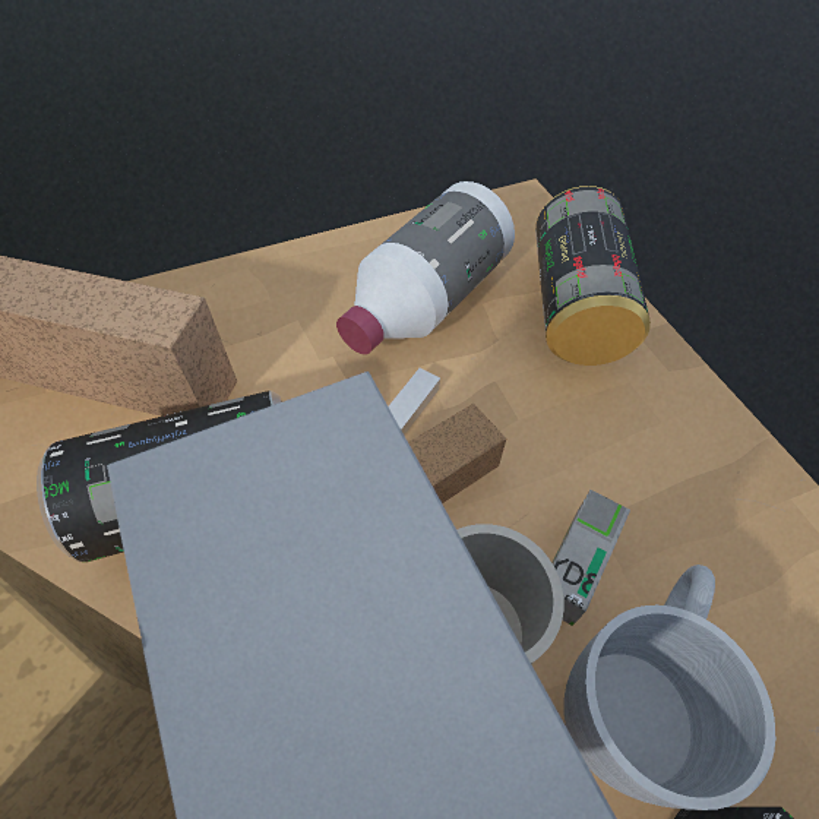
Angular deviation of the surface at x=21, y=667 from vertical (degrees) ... 90 degrees
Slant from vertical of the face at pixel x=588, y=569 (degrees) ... 90 degrees
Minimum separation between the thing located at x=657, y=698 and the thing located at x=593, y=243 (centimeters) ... 15.4 cm
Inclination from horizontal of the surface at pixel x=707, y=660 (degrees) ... 88 degrees
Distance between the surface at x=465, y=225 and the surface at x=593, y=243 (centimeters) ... 8.6 cm
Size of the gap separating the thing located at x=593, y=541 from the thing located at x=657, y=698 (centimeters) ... 1.2 cm
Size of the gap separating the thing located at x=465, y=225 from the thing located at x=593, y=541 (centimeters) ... 14.8 cm
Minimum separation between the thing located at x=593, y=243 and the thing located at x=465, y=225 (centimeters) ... 1.8 cm
